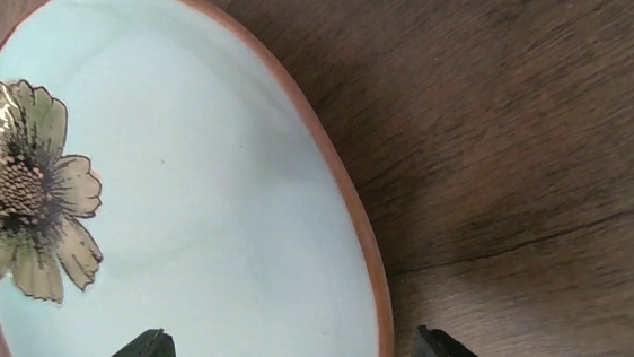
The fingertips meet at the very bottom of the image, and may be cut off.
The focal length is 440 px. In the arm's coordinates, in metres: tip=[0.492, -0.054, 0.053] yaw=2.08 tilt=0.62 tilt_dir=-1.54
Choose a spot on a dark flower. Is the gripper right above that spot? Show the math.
Dark flower: pixel (20, 188)
Going straight down, the gripper lands at: (340, 318)
Gap right in the image ≈ -0.145 m
Gap up in the image ≈ 0.024 m
Image right, in the arm's axes = (cos(yaw), sin(yaw)) = (cos(2.08), sin(2.08)) = (-0.487, 0.873)
Image up, in the arm's axes = (-sin(yaw), cos(yaw)) = (-0.873, -0.487)
Move = gap right × image right + gap up × image up = -0.145 × (-0.487, 0.873) + 0.024 × (-0.873, -0.487) = (0.050, -0.138) m
Target = tip + move = (0.492, -0.054) + (0.050, -0.138) = (0.542, -0.192) m
Distance to move = √(0.050² + (-0.138)²) = 0.147 m
Lined up (within 0.02 m)? 0.147 ≥ 0.02, so no
